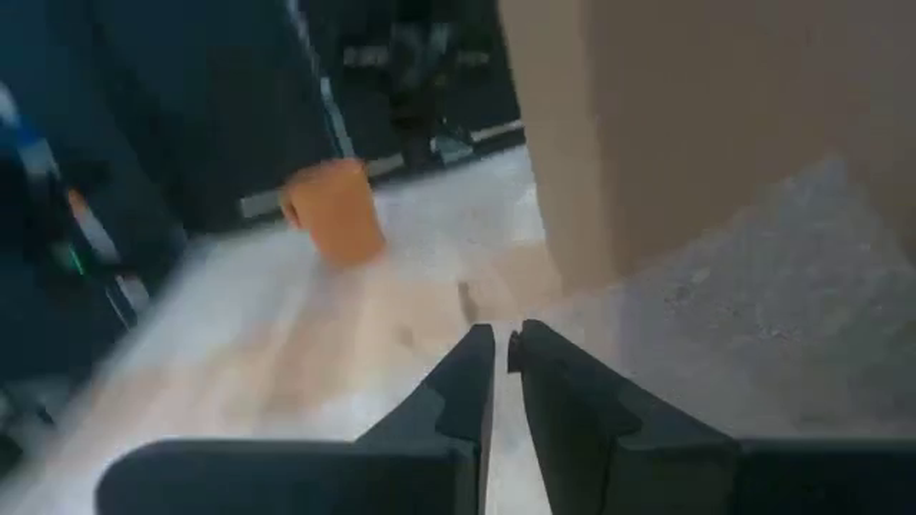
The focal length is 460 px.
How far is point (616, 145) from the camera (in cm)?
15.6
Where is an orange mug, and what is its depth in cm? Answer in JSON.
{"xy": [332, 211], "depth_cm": 49.3}
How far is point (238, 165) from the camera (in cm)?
72.3
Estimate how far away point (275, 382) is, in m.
0.38
